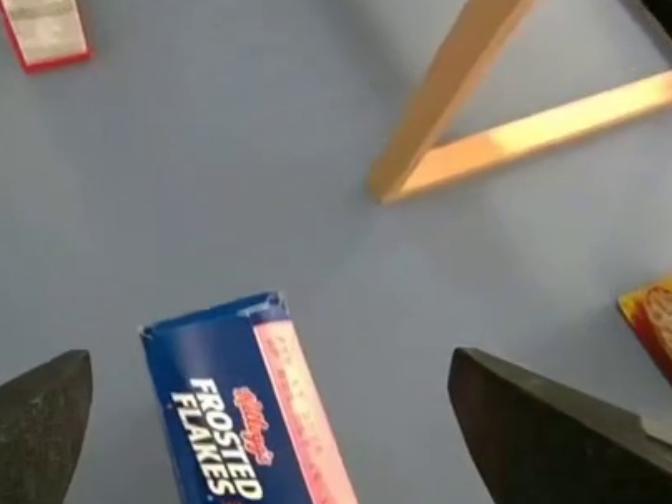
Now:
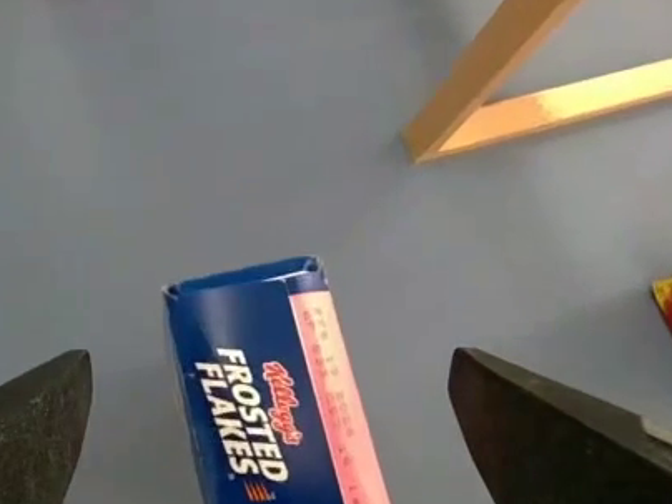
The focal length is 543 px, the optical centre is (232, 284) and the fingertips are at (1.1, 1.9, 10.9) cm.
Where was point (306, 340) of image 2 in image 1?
[272, 366]
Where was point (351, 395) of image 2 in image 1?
[318, 415]
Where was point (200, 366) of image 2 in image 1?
[176, 397]
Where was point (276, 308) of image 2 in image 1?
[242, 339]
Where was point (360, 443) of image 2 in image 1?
[329, 459]
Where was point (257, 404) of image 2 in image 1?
[230, 428]
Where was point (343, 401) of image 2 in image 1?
[310, 421]
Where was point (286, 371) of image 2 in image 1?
[255, 396]
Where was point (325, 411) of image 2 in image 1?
[293, 431]
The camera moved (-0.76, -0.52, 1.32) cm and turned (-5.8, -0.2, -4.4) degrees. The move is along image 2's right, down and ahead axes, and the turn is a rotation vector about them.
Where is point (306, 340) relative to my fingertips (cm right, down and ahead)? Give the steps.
Same point in image 1: (272, 366)
Lens distortion: small
Without the rotation = (272, 366) rotated by (5.8, 0.2, 4.4) degrees = (269, 313)
Shift in x = 269 - 306 = -37 px
Pixels from centre = 269 - 232 = 37 px
Depth = (focal length × move right - pixels from centre × move ahead) / shift = (543 × (-0.76) - 37 × 1.32) / (-37) = (-412.68 - 48.84) / (-37) = -461.52 / (-37) = 12.5 cm
Right of the camera = (x - centre x) × depth / focal length = (306 - 232) × 12.5 / 543 = 1.7 cm
Down from the camera = (y - centre y) × depth / focal length = (340 - 284) × 12.5 / 543 = 1.3 cm
Offset = (right, down, depth) - fingertips = (1.7, 1.3, 12.5) - (1.1, 1.9, 10.9) = (0.6, -0.6, 1.6) cm
Between the fingers? no
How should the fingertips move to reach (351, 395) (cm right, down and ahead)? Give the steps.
Same point in image 1: (318, 415)
Lens distortion: small
Without the rotation = (318, 415) rotated by (5.8, 0.2, 4.4) degrees = (310, 364)
Shift in x = 310 - 351 = -41 px
Pixels from centre = 310 - 232 = 78 px
Depth = (focal length × move right - pixels from centre × move ahead) / shift = (543 × (-0.76) - 78 × 1.32) / (-41) = (-412.68 - 102.96) / (-41) = -515.64 / (-41) = 12.6 cm
Right of the camera = (x - centre x) × depth / focal length = (351 - 232) × 12.6 / 543 = 2.8 cm
Down from the camera = (y - centre y) × depth / focal length = (395 - 284) × 12.6 / 543 = 2.6 cm
Offset = (right, down, depth) - fingertips = (2.8, 2.6, 12.6) - (1.1, 1.9, 10.9) = (1.7, 0.7, 1.7) cm
Between the fingers? maybe
